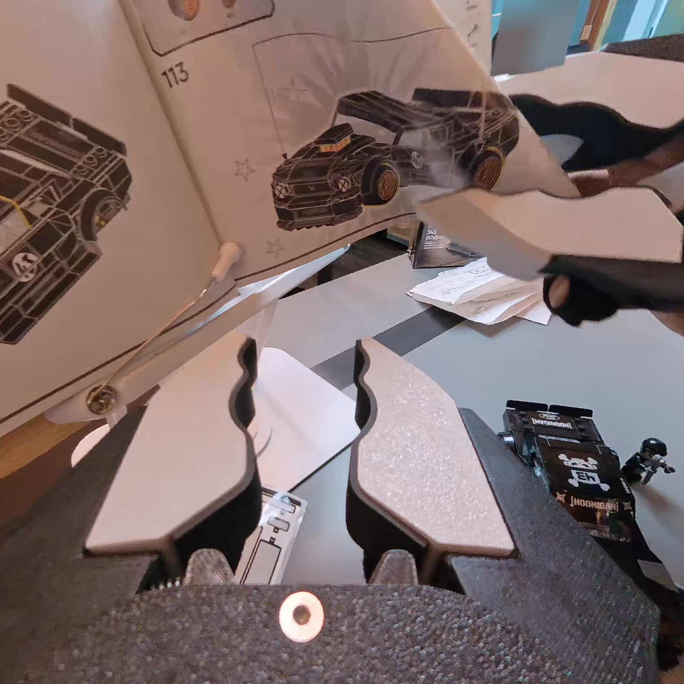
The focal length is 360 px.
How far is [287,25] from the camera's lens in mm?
146

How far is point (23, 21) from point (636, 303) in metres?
0.229

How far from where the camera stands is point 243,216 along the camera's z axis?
17.7cm

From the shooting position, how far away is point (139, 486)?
6.5 centimetres

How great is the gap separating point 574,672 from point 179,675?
2.00 inches

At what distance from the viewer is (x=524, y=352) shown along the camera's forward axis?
0.429 metres

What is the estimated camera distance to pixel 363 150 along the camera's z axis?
165 mm

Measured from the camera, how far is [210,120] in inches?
6.19

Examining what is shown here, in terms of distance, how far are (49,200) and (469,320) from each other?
44.5 cm

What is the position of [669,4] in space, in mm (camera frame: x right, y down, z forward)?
(3885, -4026, 5095)

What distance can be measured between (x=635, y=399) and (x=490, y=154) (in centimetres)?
33.5

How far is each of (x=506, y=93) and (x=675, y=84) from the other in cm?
5.7

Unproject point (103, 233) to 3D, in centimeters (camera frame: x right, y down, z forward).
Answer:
(-8.9, -4.0, 13.0)

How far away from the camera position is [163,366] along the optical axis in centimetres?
15.3

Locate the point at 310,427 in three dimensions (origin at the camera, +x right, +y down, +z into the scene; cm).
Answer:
(-3.1, 7.9, 32.3)

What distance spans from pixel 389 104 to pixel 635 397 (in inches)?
14.58

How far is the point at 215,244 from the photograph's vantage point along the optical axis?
0.176 metres

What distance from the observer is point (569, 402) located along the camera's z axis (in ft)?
1.196
